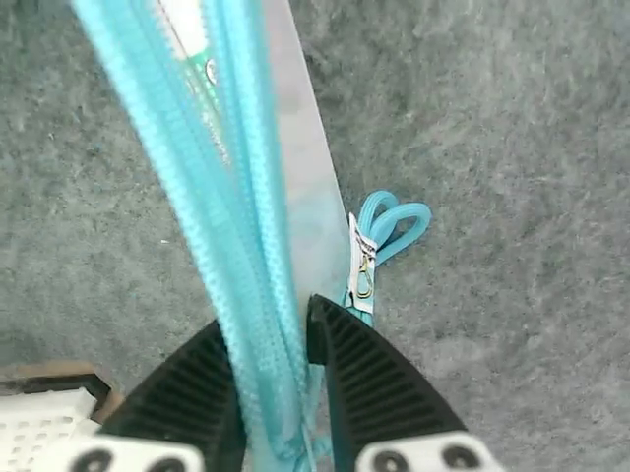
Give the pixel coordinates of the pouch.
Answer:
[294,186]

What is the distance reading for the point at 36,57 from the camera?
173 mm

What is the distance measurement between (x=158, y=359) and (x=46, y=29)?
154 millimetres

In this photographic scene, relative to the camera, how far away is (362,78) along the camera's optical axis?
7.33 inches

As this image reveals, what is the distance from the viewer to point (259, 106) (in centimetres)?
11.2

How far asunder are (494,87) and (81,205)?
0.19 metres

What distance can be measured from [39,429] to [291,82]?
8.07 inches

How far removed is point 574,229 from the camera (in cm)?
21.9

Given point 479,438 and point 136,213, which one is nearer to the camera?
point 136,213

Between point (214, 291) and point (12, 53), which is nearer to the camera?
point (214, 291)

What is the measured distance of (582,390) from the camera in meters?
0.25

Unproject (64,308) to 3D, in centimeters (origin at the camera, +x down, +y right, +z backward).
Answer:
(3.4, -12.4, -21.3)

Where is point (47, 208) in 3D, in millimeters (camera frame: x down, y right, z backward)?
(-12, -121, -194)

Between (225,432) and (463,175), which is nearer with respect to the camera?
(225,432)

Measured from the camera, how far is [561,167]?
0.21m

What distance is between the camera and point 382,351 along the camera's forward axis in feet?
0.35

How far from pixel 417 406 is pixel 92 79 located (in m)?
0.17

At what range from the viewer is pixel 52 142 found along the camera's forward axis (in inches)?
7.27
